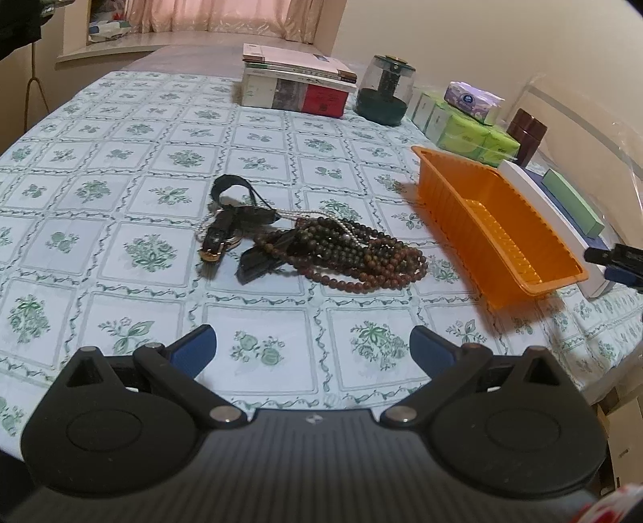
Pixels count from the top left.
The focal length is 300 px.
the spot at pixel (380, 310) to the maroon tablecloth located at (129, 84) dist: not in frame
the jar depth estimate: 58 cm
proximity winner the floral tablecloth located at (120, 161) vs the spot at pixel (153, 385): the spot at pixel (153, 385)
